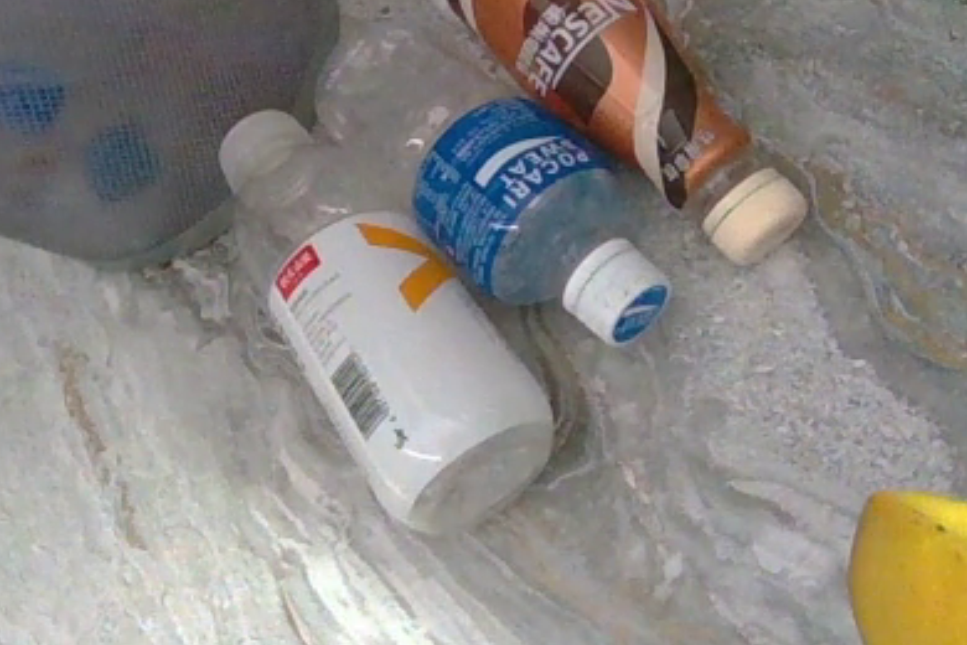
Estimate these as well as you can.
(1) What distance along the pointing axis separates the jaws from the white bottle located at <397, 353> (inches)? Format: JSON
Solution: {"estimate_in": 7.6}
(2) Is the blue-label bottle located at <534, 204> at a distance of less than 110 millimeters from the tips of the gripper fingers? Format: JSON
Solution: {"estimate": false}
